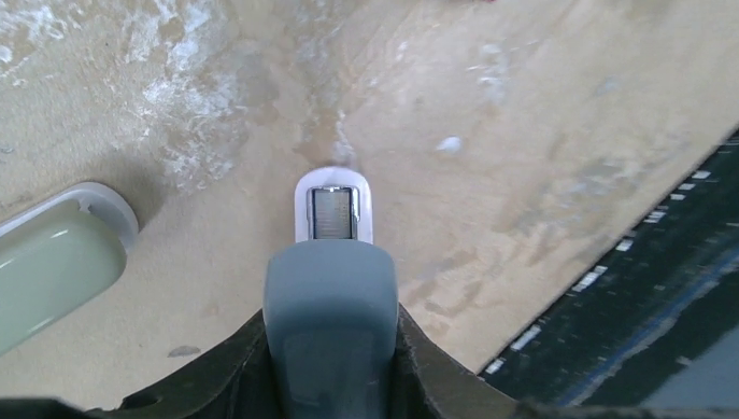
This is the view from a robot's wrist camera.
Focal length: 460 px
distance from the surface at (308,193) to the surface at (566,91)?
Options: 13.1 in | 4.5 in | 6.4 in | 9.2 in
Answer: 4.5 in
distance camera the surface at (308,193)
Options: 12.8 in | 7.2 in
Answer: 7.2 in
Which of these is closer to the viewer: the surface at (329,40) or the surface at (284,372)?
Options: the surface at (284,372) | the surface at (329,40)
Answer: the surface at (284,372)
